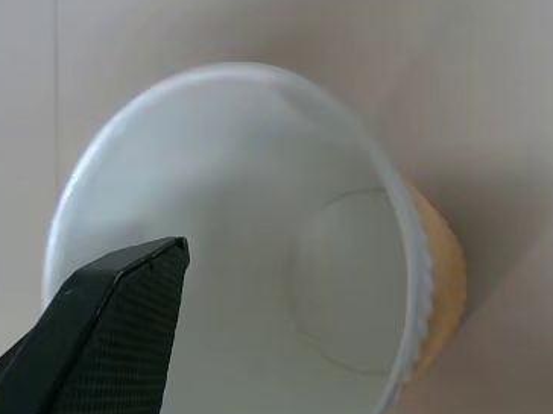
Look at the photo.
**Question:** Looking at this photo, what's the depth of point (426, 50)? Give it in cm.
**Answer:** 17.1 cm

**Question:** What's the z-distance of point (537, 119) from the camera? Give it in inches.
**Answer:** 6.1 in

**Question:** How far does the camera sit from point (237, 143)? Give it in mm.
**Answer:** 124 mm

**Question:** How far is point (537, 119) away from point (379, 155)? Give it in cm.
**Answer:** 8.2 cm

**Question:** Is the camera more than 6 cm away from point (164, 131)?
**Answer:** yes

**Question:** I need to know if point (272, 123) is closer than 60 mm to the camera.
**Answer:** no

